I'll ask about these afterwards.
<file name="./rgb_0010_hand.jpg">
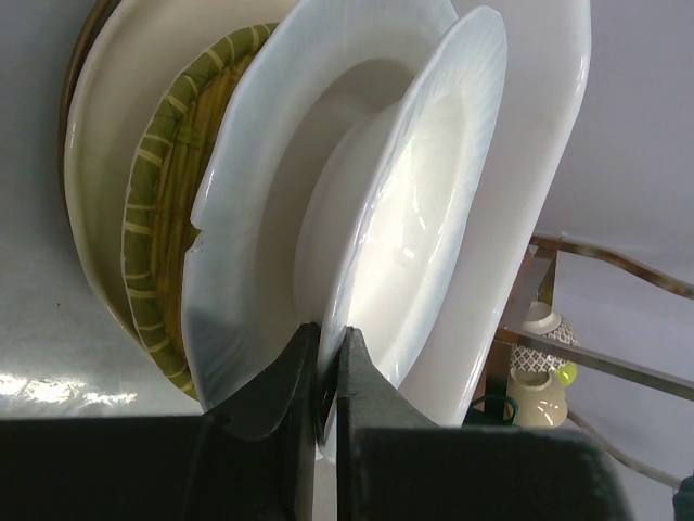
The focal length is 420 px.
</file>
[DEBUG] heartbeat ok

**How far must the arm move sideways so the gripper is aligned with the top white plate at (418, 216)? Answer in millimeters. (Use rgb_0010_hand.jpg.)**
43 millimeters to the right

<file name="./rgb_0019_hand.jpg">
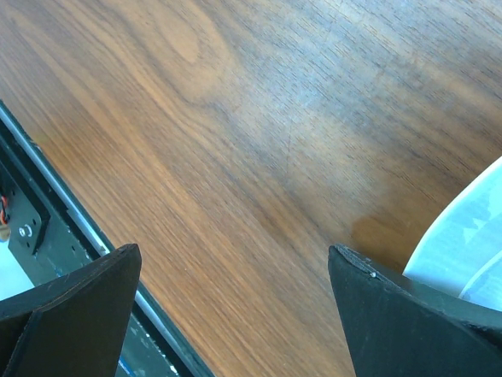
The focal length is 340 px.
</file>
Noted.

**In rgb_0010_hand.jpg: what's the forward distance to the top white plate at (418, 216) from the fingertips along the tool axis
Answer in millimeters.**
approximately 88 millimeters

